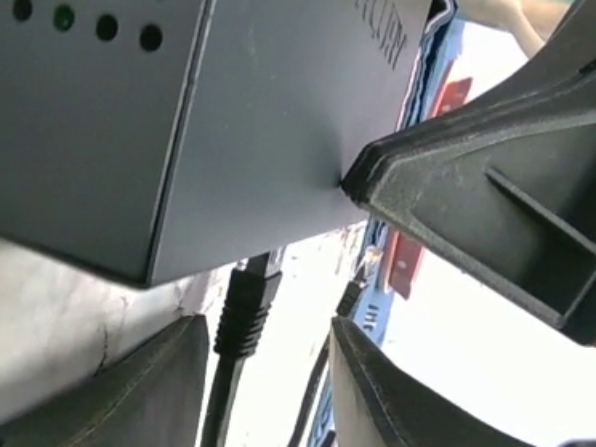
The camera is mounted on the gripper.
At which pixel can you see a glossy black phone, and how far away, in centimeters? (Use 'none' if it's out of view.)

none

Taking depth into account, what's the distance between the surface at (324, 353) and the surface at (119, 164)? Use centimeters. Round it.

32 cm

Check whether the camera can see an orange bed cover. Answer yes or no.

no

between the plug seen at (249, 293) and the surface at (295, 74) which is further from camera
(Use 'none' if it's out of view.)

the plug seen at (249, 293)

